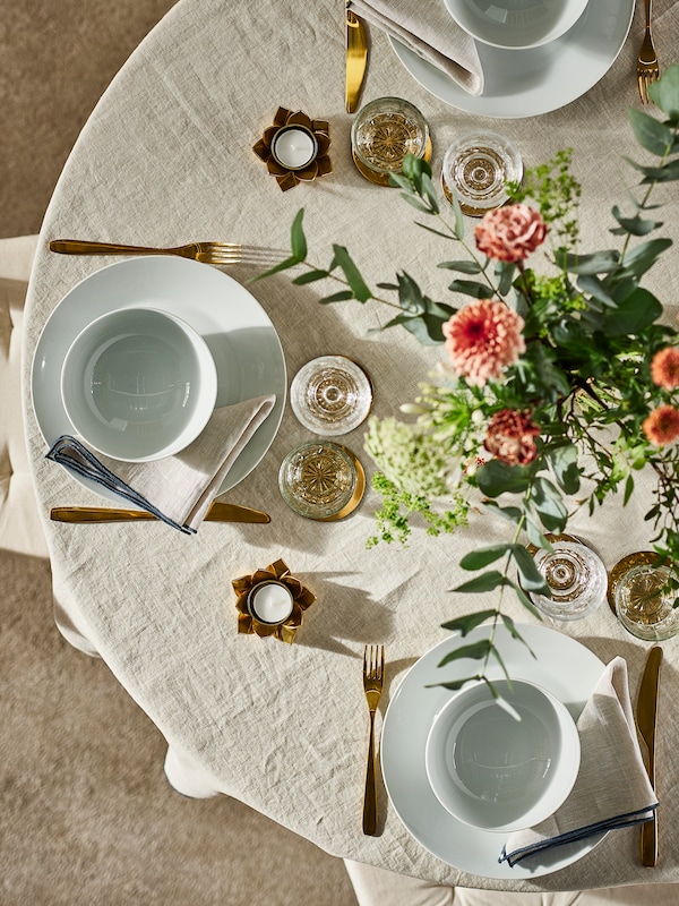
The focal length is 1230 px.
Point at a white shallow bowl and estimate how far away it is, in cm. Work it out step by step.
Position in the image: (503, 755)
Endpoints: (427, 774), (578, 737)
Apparent size = √((578 − 427)² + (774 − 737)²) = 155 px
Physical size ≈ 16.1 cm
Depth = focal length × physical size ÷ apparent size = 1230 × 16.1 ÷ 155 = 127.8 cm
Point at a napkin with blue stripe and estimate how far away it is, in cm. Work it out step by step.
Position in the image: (178, 471)
Endpoints: (49, 458), (271, 410)
Apparent size = √((271 − 49)² + (458 − 410)²) = 227 px
Physical size ≈ 22.9 cm
Depth = focal length × physical size ÷ apparent size = 1230 × 22.9 ÷ 227 = 124.1 cm
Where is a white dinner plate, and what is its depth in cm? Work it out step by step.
Position in the image: (196, 307)
Endpoints: (46, 325), (282, 355)
Apparent size = √((282 − 46)² + (355 − 325)²) = 238 px
Physical size ≈ 24.7 cm
Depth = focal length × physical size ÷ apparent size = 1230 × 24.7 ÷ 238 = 127.7 cm
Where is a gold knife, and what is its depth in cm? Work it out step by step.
Position in the image: (140, 514)
Endpoints: (50, 514), (267, 514)
Apparent size = 267 − 50 = 217 px
Physical size ≈ 23.2 cm
Depth = focal length × physical size ÷ apparent size = 1230 × 23.2 ÷ 217 = 131.5 cm
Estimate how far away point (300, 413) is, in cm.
130.7
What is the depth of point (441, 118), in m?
1.31
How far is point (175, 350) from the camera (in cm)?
128.2
